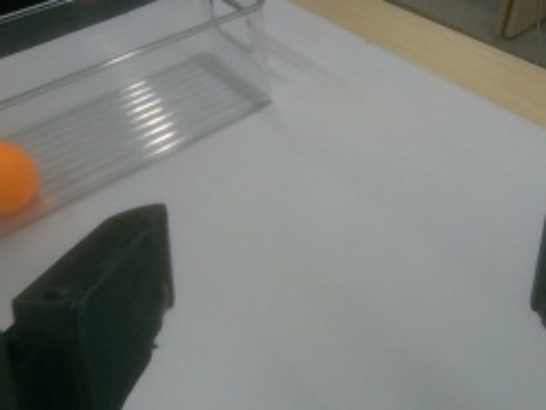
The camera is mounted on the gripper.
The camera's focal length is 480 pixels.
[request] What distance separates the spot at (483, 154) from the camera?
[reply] 0.285m.
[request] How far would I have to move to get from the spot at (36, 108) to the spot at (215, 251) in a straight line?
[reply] 0.115m.
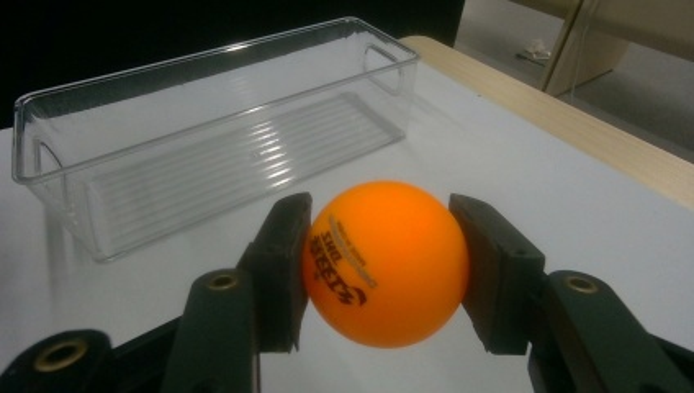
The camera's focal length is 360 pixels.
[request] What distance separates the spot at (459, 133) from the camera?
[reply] 0.319m.
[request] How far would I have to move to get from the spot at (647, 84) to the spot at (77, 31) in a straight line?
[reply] 2.299m.
